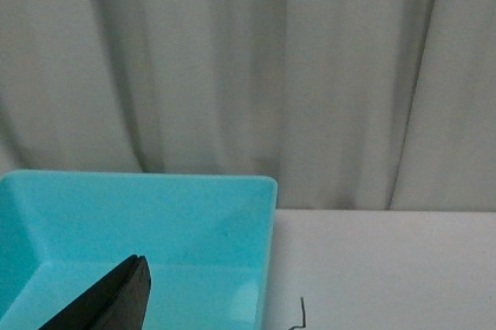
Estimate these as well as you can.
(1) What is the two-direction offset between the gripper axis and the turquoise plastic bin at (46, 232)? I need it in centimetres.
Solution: Left by 23.7 centimetres, then down by 21.1 centimetres
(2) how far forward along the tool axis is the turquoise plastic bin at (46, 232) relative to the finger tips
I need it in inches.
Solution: About 10.7 inches
